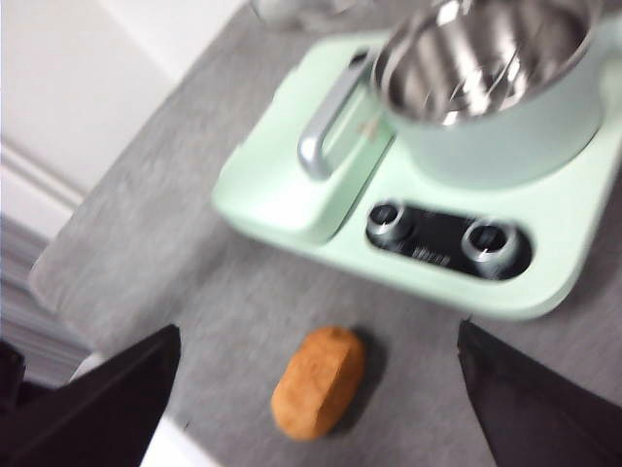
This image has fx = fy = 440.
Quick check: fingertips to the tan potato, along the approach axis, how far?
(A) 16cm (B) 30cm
A
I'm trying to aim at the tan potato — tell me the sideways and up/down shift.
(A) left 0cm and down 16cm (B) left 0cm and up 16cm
A
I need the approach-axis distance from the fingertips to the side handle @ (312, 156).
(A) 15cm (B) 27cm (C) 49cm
B
